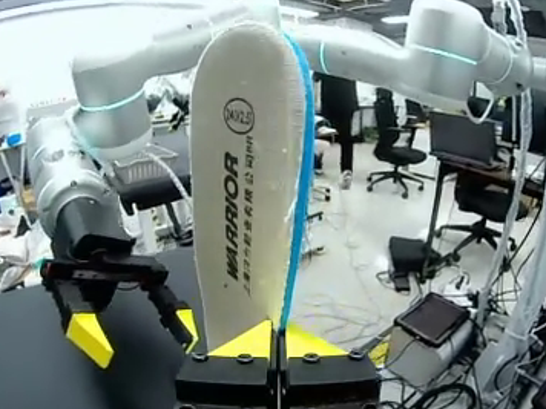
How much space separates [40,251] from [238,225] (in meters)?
1.28

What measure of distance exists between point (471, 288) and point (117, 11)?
192.14 inches

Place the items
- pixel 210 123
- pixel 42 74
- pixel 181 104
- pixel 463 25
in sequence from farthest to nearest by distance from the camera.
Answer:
pixel 42 74
pixel 181 104
pixel 463 25
pixel 210 123

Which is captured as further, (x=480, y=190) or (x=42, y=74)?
(x=42, y=74)

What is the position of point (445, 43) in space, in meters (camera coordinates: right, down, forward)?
(0.255, -0.241, 0.390)

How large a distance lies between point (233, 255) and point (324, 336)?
1.48m

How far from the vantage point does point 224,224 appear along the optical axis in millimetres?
117

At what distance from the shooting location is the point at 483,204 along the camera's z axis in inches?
71.84

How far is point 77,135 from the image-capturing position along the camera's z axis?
38.4 cm

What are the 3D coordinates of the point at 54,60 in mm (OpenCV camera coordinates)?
(-2923, -1923, 3287)

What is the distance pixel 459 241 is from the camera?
7.123 feet

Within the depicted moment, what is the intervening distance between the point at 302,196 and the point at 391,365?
1163 millimetres

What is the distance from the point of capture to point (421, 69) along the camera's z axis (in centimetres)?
42.0

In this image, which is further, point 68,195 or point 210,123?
point 68,195

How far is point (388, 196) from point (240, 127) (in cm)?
337.0

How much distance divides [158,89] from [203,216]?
7.196 feet

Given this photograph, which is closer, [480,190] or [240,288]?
[240,288]

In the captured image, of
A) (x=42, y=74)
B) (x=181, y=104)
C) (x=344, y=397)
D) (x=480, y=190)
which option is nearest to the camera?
(x=344, y=397)

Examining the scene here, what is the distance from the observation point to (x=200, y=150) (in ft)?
0.38

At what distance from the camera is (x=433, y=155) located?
1.54 m

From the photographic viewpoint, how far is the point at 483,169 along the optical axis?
1312mm

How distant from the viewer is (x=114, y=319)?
1.486 feet

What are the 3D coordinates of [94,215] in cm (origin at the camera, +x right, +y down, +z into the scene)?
(-18.6, 1.1, 30.2)
